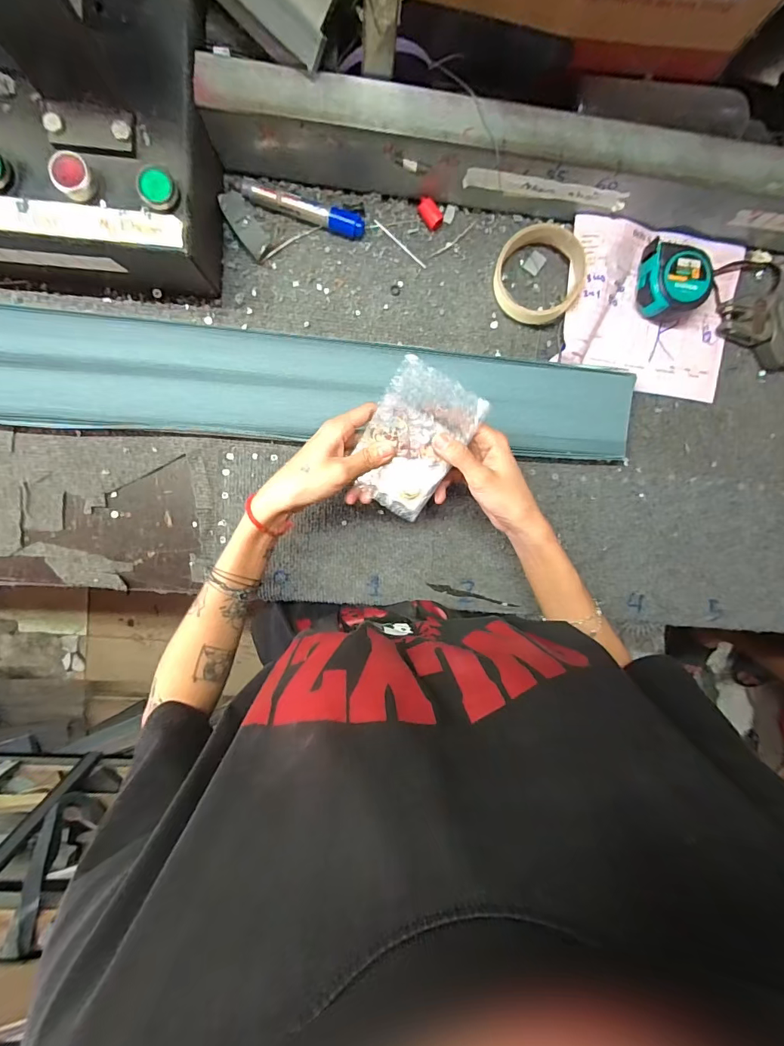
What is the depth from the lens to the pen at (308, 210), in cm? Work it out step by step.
Edges: (235, 186), (365, 230)
Actual size across the view: about 13.3 cm
Size in the image = sqrt((365 - 235)^2 + (230 - 186)^2) = 137 px
Focal length: about 430 px
Depth = focal length * actual size / size in the image = 430 * 13.3 / 137 = 41.7 cm
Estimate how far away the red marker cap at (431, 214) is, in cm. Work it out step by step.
Edges: (420, 198), (440, 227)
Actual size across the view: about 3.5 cm
Size in the image = sqrt((440 - 420)^2 + (227 - 198)^2) = 35 px
Depth = focal length * actual size / size in the image = 430 * 3.5 / 35 = 43.0 cm
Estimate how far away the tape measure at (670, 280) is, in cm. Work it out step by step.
Edges: (659, 237), (659, 324)
Actual size across the view: about 8.9 cm
Size in the image = 324 - 237 = 87 px
Depth = focal length * actual size / size in the image = 430 * 8.9 / 87 = 44.0 cm
